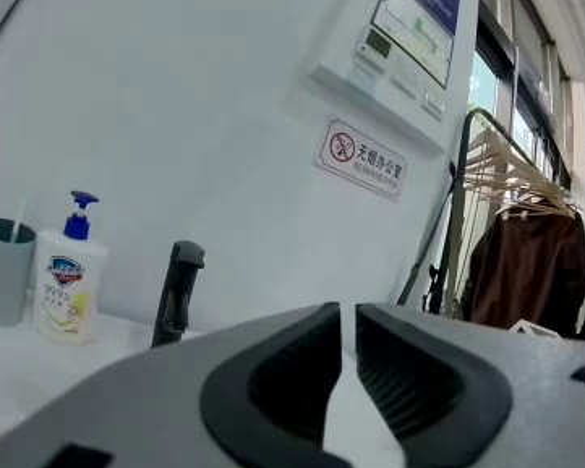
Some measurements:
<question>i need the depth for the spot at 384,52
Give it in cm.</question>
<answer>43.5 cm.</answer>
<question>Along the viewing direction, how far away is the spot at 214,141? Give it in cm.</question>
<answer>41.2 cm.</answer>
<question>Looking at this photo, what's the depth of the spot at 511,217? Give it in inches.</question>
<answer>36.5 in.</answer>
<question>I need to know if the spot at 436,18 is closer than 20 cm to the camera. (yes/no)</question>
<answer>No.</answer>
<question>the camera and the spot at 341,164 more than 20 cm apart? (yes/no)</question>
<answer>Yes.</answer>
